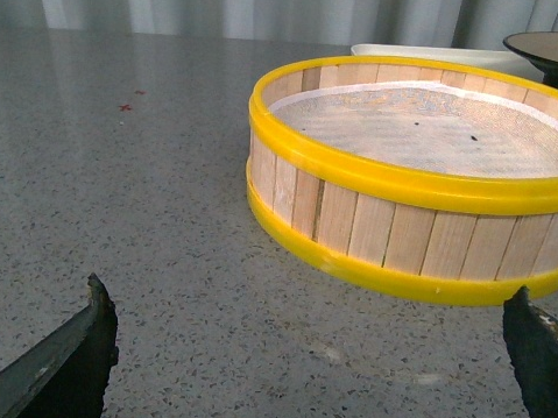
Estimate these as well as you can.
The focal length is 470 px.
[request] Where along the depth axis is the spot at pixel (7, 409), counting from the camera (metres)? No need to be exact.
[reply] The camera is 0.06 metres from the spot at pixel (7, 409).
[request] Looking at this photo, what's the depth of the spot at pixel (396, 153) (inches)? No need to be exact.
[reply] The depth is 12 inches.
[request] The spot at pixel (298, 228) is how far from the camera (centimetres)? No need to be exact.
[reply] Approximately 24 centimetres.
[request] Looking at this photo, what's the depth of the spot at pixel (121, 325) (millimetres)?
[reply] Looks like 202 millimetres.
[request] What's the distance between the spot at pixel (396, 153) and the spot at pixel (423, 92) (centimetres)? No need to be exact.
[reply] Looks like 10 centimetres.
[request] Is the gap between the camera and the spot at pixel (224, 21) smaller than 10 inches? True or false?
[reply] false
